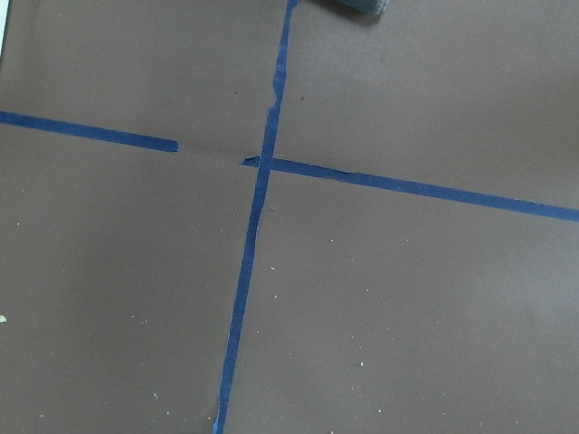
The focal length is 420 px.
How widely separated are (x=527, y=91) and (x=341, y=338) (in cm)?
26.0

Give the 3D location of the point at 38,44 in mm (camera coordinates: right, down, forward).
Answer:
(-203, -138, 335)

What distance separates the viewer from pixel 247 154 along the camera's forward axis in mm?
342

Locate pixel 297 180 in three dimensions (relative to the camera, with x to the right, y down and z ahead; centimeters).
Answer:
(0.5, -2.9, 34.4)

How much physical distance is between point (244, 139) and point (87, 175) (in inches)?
5.12

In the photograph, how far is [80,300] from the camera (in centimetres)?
33.8

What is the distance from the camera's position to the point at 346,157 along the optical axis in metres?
0.346

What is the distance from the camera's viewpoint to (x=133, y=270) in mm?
340

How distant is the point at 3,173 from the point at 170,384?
218 mm

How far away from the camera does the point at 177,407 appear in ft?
1.121

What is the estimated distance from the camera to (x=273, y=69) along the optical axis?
0.343 meters

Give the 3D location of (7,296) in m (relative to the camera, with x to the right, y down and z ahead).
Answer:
(-0.228, 0.065, 0.336)

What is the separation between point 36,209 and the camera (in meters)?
0.336

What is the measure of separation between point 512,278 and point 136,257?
1.028ft

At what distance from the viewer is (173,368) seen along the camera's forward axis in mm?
341

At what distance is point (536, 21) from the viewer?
0.351 meters

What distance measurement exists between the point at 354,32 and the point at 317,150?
0.103 m

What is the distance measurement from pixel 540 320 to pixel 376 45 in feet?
0.884
